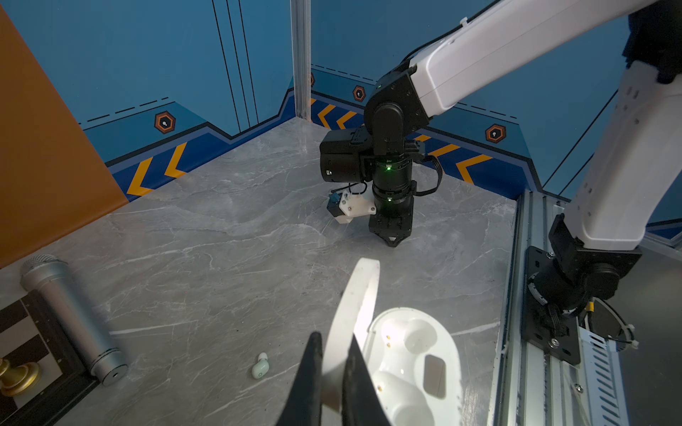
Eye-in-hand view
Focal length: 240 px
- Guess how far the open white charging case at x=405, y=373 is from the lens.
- 9.8 centimeters
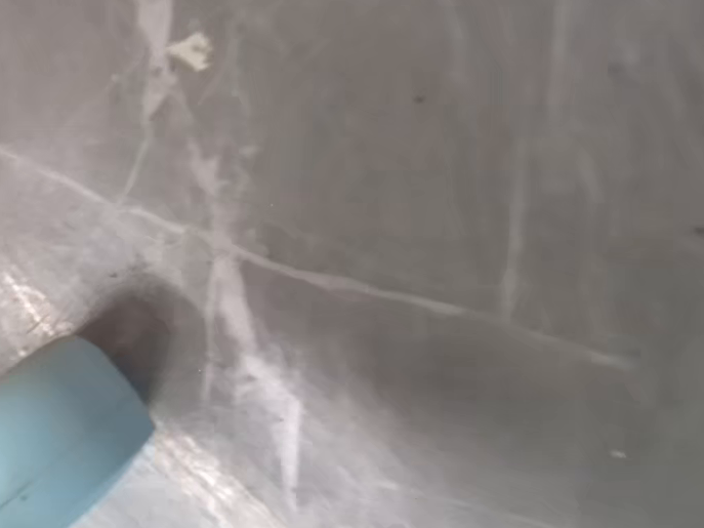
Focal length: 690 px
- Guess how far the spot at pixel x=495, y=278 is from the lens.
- 13.5 centimeters
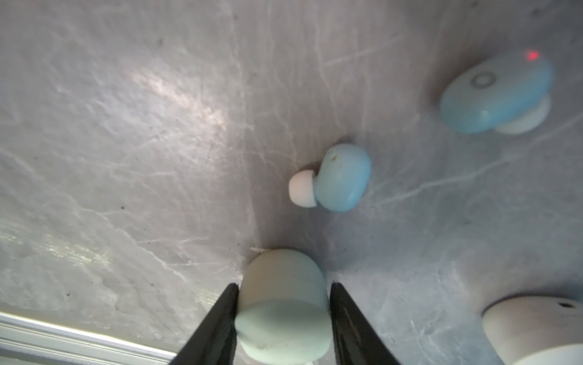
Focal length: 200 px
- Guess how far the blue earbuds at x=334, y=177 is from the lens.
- 6.1 centimeters
